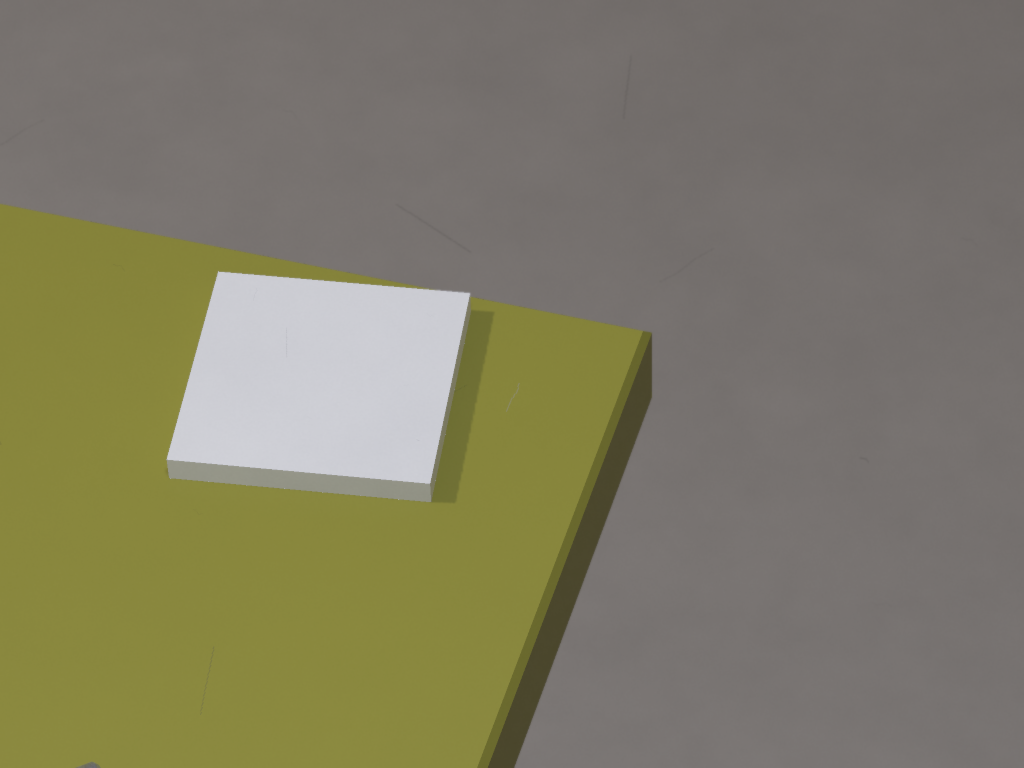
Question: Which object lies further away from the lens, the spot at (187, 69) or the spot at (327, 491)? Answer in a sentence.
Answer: Of the spot at (187, 69) and the spot at (327, 491), the one with the larger depth is the spot at (187, 69).

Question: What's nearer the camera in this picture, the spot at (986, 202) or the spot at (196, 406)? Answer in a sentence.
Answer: Of the spot at (986, 202) and the spot at (196, 406), the shallower in depth is the spot at (196, 406).

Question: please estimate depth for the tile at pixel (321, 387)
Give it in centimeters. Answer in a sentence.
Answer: Along the camera's viewing axis, the tile at pixel (321, 387) is 100.1 cm out.

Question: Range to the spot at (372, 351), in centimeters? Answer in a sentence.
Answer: The range from the camera to the spot at (372, 351) is 101.0 cm.

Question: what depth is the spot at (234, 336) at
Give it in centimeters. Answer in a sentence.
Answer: The distance between the camera and the spot at (234, 336) comes out to 101.5 cm.

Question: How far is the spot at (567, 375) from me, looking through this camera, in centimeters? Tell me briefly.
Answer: The depth of the spot at (567, 375) is 101.2 cm.

